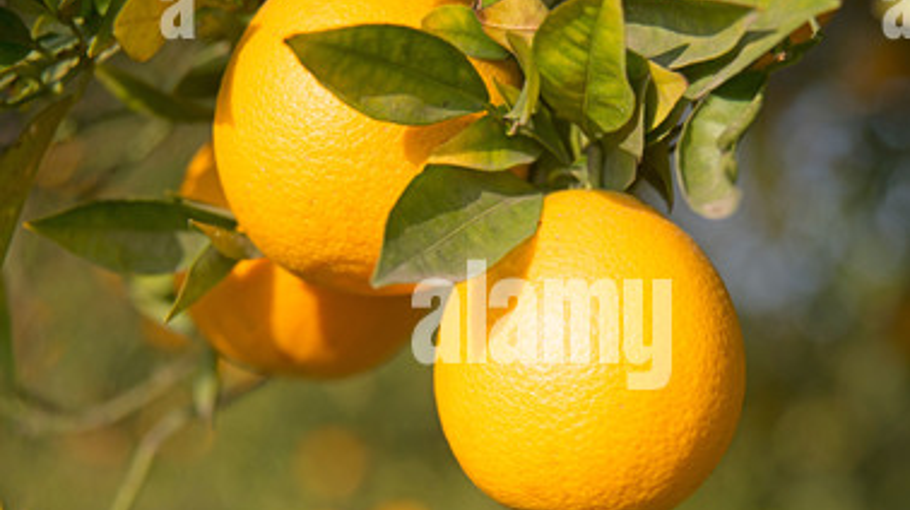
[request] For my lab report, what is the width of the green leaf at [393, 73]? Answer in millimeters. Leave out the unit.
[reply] 23
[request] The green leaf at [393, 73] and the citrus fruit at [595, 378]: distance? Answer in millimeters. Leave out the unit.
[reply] 88
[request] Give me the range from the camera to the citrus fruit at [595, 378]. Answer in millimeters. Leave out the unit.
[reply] 380
